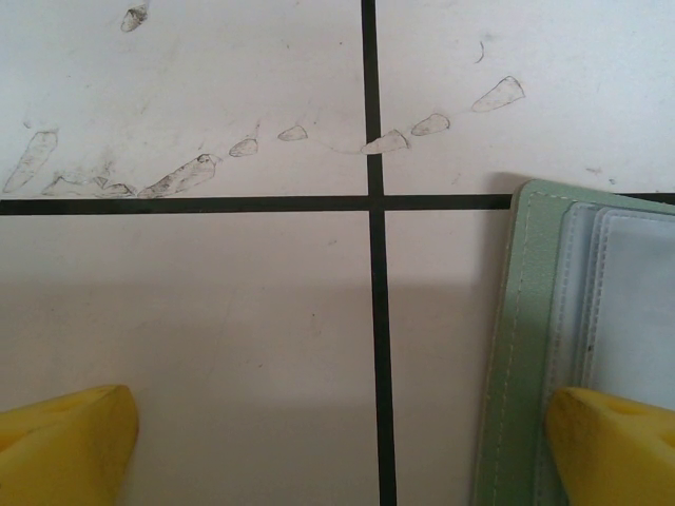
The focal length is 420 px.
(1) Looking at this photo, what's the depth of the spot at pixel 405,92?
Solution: 0.110 m
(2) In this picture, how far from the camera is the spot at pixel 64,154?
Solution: 0.104 m
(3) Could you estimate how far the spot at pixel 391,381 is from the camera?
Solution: 0.099 m
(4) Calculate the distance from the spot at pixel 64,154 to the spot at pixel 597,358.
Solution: 0.139 m
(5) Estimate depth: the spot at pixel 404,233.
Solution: 0.105 m
